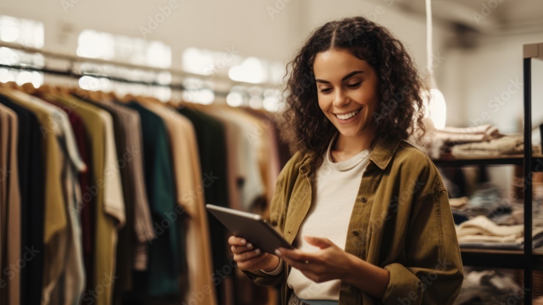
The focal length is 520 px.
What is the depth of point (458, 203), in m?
2.156
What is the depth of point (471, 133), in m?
1.989
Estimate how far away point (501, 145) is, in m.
1.904
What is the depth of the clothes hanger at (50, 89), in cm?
223.0
